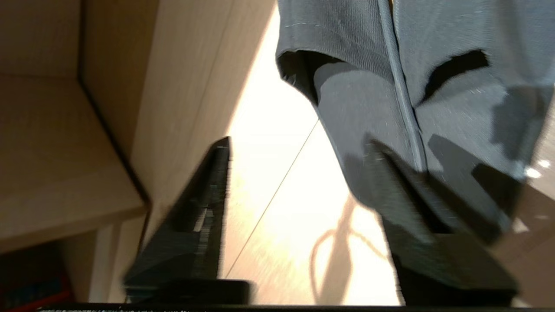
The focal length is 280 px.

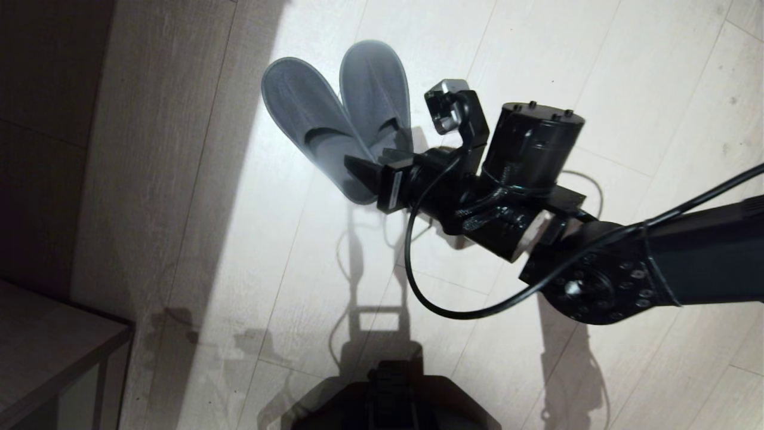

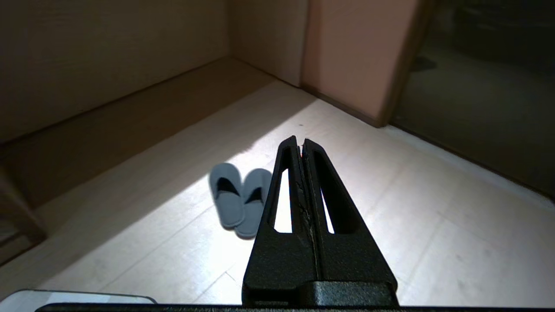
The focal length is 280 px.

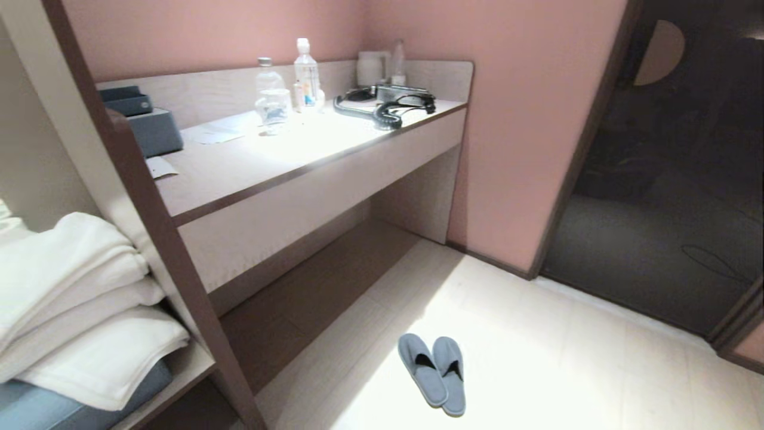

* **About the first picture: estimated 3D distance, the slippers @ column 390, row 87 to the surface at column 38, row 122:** 30.2 inches
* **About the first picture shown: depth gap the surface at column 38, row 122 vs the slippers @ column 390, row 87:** 16.4 inches
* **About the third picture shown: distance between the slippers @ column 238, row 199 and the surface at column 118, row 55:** 33.9 inches
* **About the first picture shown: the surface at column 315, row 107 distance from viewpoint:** 10.4 inches
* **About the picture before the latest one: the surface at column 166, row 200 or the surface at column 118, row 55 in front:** the surface at column 166, row 200
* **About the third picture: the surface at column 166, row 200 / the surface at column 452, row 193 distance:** 39.8 inches
